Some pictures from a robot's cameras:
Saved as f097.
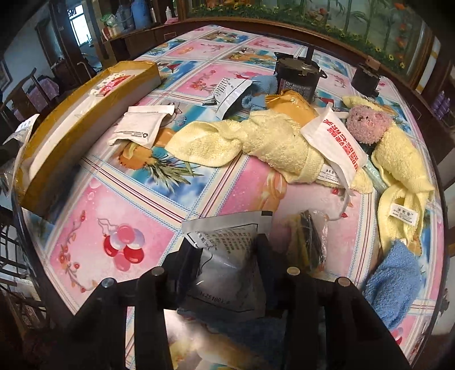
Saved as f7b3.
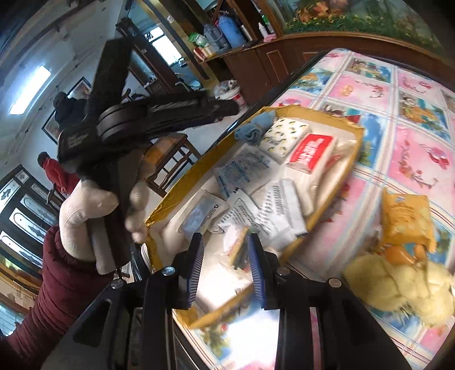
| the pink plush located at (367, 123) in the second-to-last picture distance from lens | 125 mm |
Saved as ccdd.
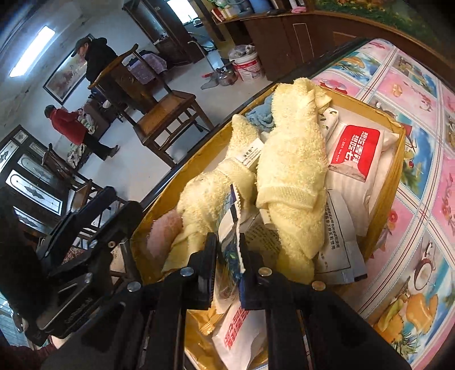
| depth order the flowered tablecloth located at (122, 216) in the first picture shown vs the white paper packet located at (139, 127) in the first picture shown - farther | the white paper packet |
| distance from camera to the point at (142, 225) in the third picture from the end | 136 mm |
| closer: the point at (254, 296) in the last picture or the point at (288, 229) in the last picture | the point at (254, 296) in the last picture |
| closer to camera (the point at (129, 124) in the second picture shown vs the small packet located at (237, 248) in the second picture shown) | the point at (129, 124) in the second picture shown |
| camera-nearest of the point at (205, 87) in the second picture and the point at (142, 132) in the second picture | the point at (142, 132) in the second picture |
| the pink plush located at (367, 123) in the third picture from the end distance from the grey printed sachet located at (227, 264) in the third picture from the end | 185 mm |
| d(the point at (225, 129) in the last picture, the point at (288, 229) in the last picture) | 141 mm |
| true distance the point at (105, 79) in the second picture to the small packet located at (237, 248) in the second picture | 193 mm |
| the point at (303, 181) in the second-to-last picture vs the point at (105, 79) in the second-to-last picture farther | the point at (303, 181) in the second-to-last picture |
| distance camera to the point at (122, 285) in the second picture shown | 65 mm |
